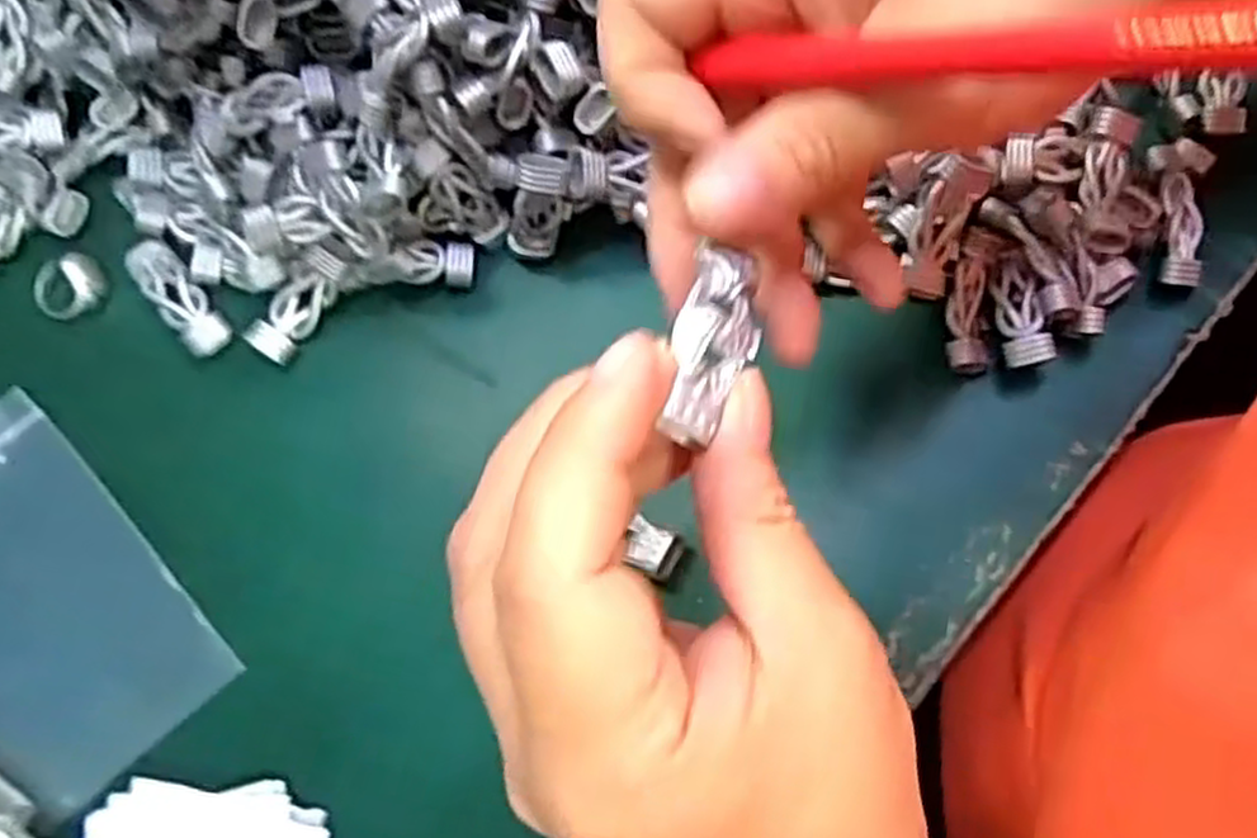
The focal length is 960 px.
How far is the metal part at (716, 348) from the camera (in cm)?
18.8
